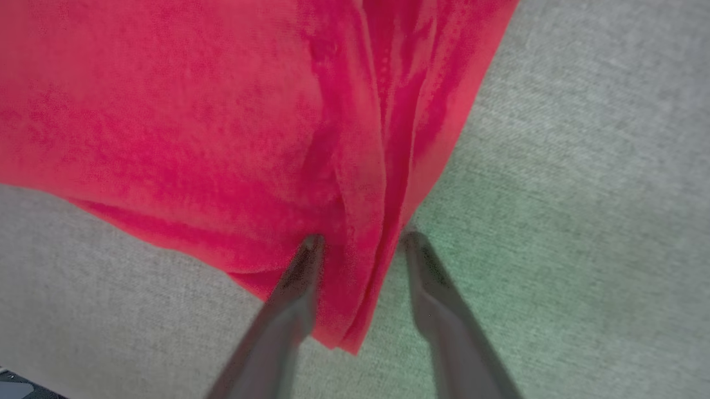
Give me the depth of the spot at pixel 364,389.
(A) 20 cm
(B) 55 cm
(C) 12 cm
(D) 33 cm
(C) 12 cm
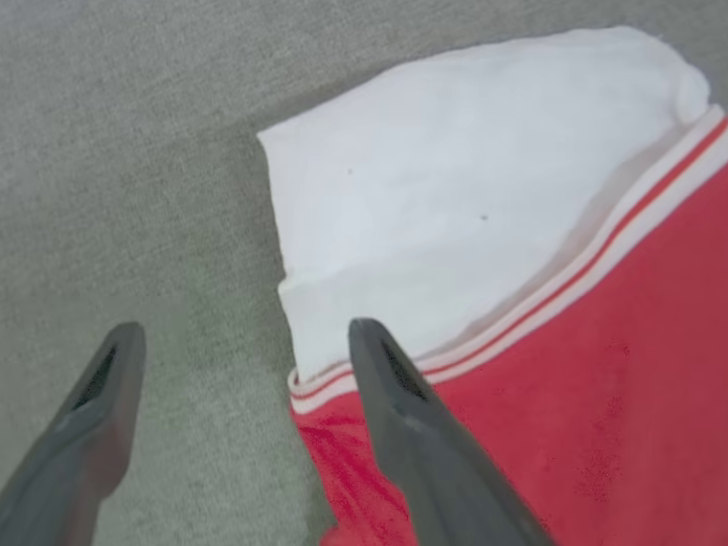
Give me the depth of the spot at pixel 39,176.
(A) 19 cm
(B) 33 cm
(A) 19 cm
